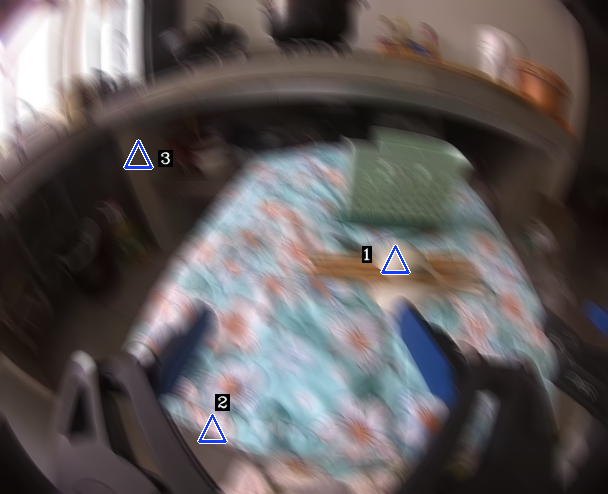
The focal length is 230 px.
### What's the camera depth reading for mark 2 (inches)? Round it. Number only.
6

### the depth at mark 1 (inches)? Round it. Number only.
11

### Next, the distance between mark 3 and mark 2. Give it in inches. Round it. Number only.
36

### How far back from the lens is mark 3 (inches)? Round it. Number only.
27

